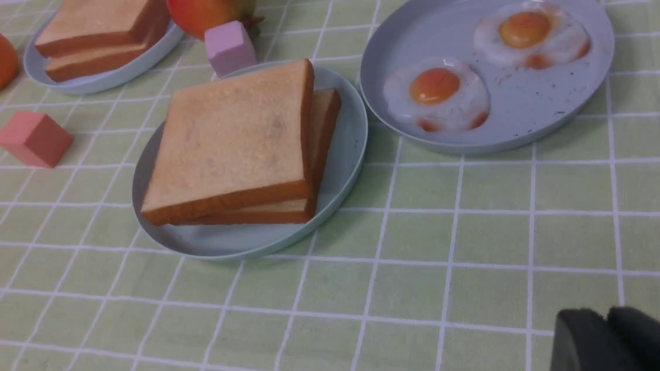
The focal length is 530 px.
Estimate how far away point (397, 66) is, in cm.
43.6
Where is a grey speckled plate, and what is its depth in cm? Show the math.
Position in the image: (537, 97)
Edges: (360, 77), (605, 77)
Apparent size = 605 - 360 = 245 px
Physical size: about 17.9 cm
Depth = focal length * physical size / apparent size = 530 * 17.9 / 245 = 38.7 cm
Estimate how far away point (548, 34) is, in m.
0.41
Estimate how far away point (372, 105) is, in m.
0.40
